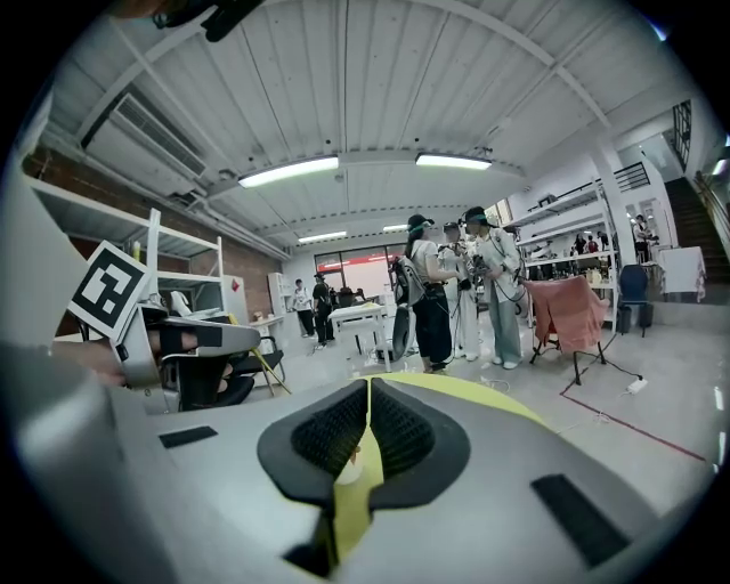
Looking at this photo, what's the depth of the surface at (437, 163) (metres)? Answer: 2.09
depth of the surface at (306, 220) relative to the surface at (508, 333), how much more
Give it in metres. Answer: 2.72
For this image, determine the depth of the surface at (309, 355). Give it in metres. Answer: 3.34
Of the two, the surface at (290, 211) and the surface at (275, 234), which one is farther back? Answer: surface at (275, 234)
is the surface at (427, 314) further away than 3 m from cam
Reply YES or NO. Answer: NO
Q: distance between the surface at (437, 163) and the surface at (306, 220) (metres)? Answer: 3.39
